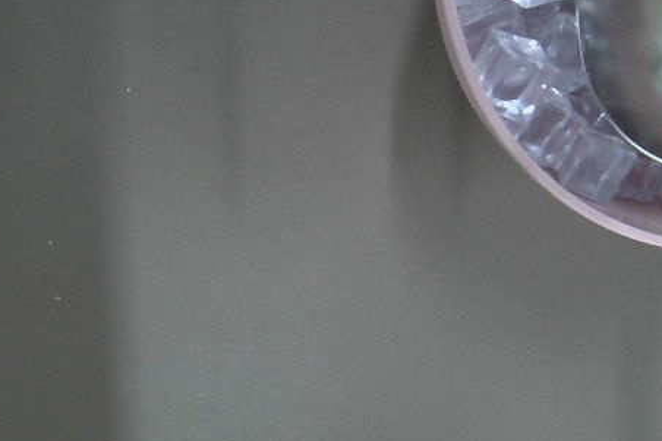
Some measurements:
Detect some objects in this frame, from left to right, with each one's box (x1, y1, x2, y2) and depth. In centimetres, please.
- clear plastic ice cube: [475, 31, 561, 123]; 23.8 cm
- clear plastic ice cube: [516, 89, 587, 167]; 24.2 cm
- clear plastic ice cube: [538, 12, 587, 91]; 24.0 cm
- clear plastic ice cube: [557, 129, 637, 204]; 24.4 cm

